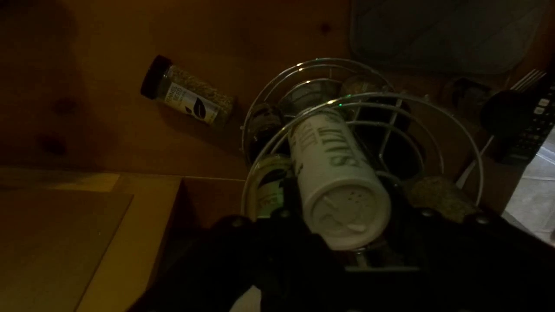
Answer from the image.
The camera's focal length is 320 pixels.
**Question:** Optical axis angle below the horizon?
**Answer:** approximately 63°

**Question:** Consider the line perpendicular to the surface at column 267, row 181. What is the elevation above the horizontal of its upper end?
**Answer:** approximately 5°

